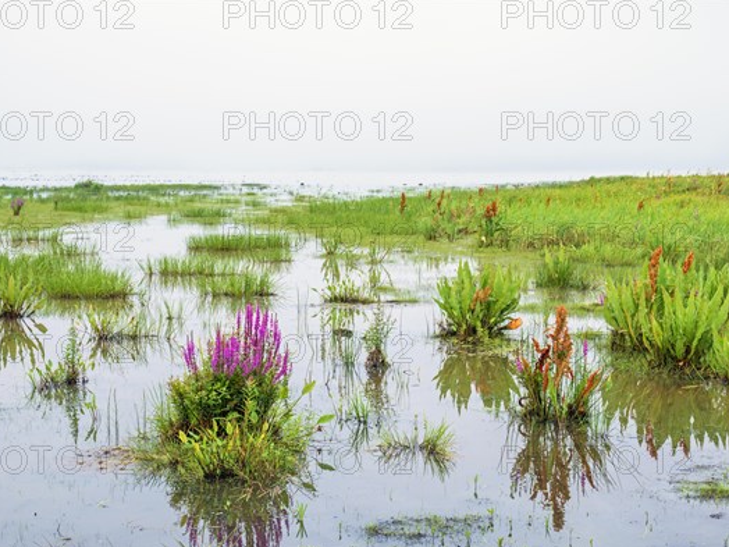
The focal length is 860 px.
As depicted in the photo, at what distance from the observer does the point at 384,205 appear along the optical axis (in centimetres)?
2412

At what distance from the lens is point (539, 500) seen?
14.0 ft

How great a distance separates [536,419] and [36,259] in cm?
922

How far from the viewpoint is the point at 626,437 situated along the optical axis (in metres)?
5.30

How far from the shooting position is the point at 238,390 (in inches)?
200

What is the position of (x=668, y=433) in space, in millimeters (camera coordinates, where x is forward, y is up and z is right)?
(5401, -1004, 1907)

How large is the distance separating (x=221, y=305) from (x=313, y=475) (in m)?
5.58

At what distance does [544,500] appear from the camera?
4.28 meters

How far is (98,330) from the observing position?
800 centimetres

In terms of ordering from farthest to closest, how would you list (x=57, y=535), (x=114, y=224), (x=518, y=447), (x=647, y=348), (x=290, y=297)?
(x=114, y=224), (x=290, y=297), (x=647, y=348), (x=518, y=447), (x=57, y=535)

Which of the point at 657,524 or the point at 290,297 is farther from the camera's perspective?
the point at 290,297

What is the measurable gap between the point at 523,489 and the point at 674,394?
231 cm

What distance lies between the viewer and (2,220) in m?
21.0

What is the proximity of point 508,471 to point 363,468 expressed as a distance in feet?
2.59

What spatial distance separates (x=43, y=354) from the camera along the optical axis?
754cm

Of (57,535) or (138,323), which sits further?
(138,323)

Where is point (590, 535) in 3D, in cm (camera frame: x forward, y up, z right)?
(385, -117, 101)

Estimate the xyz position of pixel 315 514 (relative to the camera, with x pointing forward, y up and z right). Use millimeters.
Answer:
(4090, -1147, -235)

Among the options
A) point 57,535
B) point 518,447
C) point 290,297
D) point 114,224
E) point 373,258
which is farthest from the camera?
point 114,224

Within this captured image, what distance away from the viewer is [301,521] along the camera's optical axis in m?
3.99

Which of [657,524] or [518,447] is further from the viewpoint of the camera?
[518,447]

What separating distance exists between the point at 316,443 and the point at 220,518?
115 centimetres

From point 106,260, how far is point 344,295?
570 centimetres
